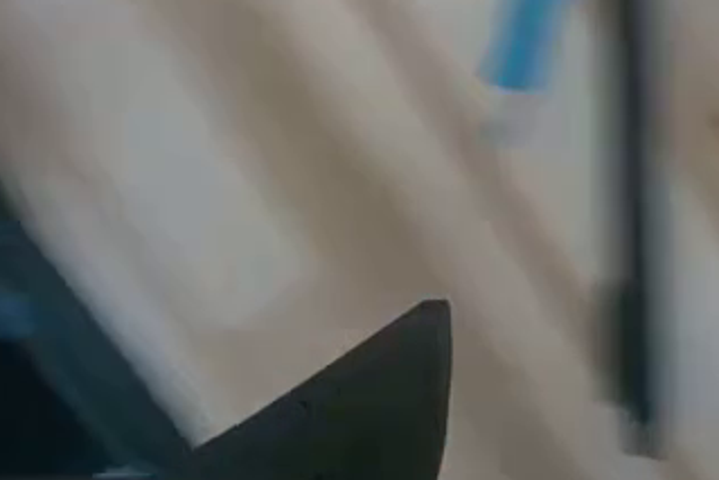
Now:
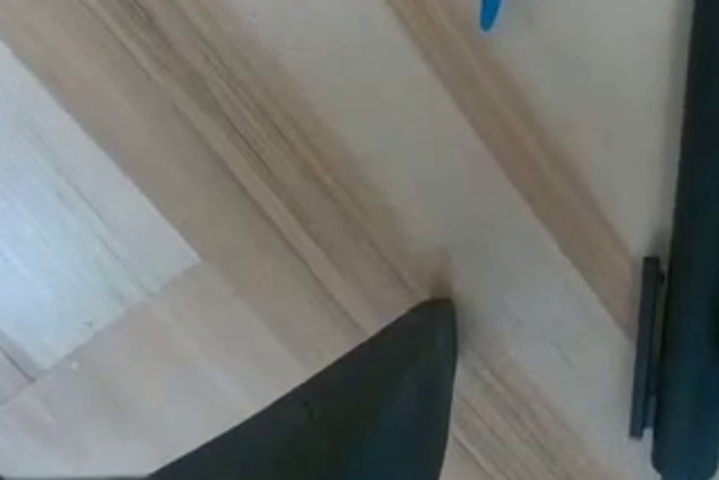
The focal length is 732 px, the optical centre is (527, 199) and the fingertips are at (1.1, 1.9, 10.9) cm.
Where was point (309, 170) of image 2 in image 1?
[392, 221]
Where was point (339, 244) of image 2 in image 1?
[403, 264]
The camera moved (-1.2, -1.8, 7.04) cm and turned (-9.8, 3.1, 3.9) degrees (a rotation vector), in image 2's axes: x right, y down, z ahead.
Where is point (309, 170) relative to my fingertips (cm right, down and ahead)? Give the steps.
In image 1: (392, 221)
Lens distortion: small
Without the rotation = (392, 221) rotated by (9.8, -3.1, -3.9) degrees = (347, 105)
Disparity in y = 105 - 170 = -65 px
Pixels from centre = 105 - 199 = -94 px
Depth = (focal length · move down - pixels from centre · move ahead) / disparity = (732 · (-1.8) - (-94) · 7.04) / (-65) = (-1317.6 - (-661.76)) / (-65) = -655.84 / (-65) = 10.1 cm
Right of the camera = (x - centre x) · depth / focal length = (309 - 527) · 10.1 / 732 = -3.0 cm
Down from the camera = (y - centre y) · depth / focal length = (170 - 199) · 10.1 / 732 = -0.4 cm
From the fingertips = (right, down, depth) - fingertips = (-3.0, -0.4, 10.1) - (1.1, 1.9, 10.9) = (-4.1, -2.3, -0.8) cm
Is that point where the fingertips would close? no
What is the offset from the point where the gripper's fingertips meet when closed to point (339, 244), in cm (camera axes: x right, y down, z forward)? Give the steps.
In image 1: (403, 264)
Lens distortion: small
Without the rotation = (403, 264) rotated by (9.8, -3.1, -3.9) degrees = (362, 148)
Disparity in y = 148 - 244 = -96 px
Pixels from centre = 148 - 199 = -51 px
Depth = (focal length · move down - pixels from centre · move ahead) / disparity = (732 · (-1.8) - (-51) · 7.04) / (-96) = (-1317.6 - (-359.04)) / (-96) = -958.56 / (-96) = 10.0 cm
Right of the camera = (x - centre x) · depth / focal length = (339 - 527) · 10.0 / 732 = -2.6 cm
Down from the camera = (y - centre y) · depth / focal length = (244 - 199) · 10.0 / 732 = 0.6 cm
From the fingertips = (right, down, depth) - fingertips = (-2.6, 0.6, 10.0) - (1.1, 1.9, 10.9) = (-3.7, -1.3, -0.9) cm
Is that point where the fingertips would close? maybe
